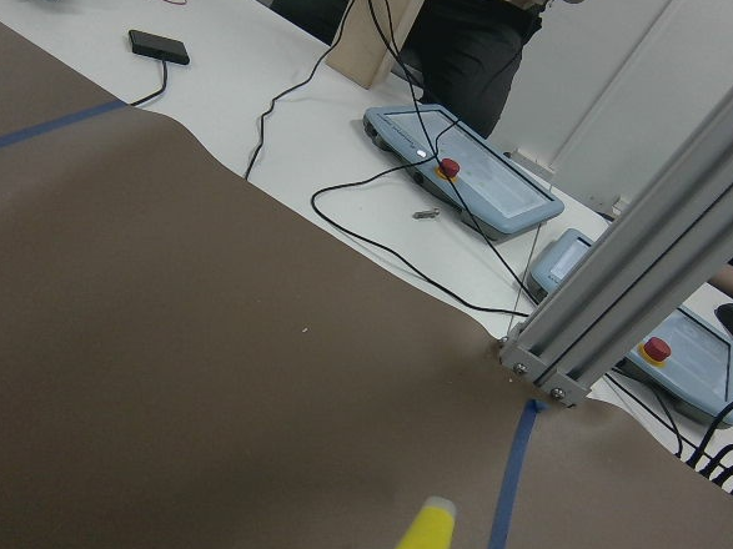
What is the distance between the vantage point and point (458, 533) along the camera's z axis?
31.6 cm

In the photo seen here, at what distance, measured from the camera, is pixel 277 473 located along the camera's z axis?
0.297 metres

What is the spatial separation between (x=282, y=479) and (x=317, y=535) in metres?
0.033

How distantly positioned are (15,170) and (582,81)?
2.108m

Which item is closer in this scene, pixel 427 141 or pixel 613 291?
pixel 613 291

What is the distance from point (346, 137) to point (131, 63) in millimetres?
303

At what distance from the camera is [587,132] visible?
7.208 ft

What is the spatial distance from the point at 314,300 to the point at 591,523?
0.232 m

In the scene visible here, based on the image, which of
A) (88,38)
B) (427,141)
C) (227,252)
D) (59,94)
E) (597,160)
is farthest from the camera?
(597,160)

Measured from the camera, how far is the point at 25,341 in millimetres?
291

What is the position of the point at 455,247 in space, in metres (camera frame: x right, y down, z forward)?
(0.117, -0.035, 0.766)

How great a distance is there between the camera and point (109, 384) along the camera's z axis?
29.3 centimetres

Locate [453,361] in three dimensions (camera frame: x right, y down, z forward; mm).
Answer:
(64, 63, 421)

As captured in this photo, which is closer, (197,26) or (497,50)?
(197,26)

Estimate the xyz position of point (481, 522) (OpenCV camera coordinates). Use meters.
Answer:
(0.066, 0.142, 0.328)

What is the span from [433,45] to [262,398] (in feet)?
3.826

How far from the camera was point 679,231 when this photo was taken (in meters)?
0.346

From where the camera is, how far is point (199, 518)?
0.263m

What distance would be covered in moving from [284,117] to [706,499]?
0.671 meters

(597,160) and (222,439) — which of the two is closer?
(222,439)

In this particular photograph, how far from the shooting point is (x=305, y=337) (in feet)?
1.232

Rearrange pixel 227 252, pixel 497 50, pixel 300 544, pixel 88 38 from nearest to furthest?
pixel 300 544 → pixel 227 252 → pixel 88 38 → pixel 497 50

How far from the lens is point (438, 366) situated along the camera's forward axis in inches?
16.14
